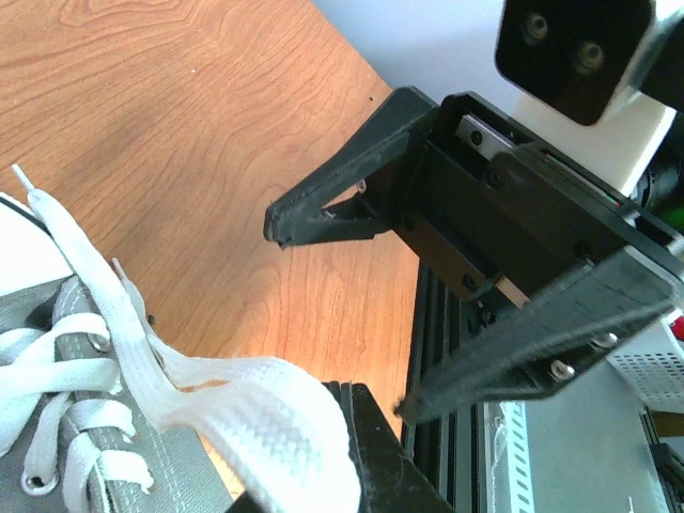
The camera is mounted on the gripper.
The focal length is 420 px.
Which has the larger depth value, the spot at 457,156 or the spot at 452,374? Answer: the spot at 457,156
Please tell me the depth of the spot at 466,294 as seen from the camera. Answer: The spot at 466,294 sits about 17.8 centimetres away.
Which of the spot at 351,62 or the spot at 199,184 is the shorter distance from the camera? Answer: Going with the spot at 199,184.
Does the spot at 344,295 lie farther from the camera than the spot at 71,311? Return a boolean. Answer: true
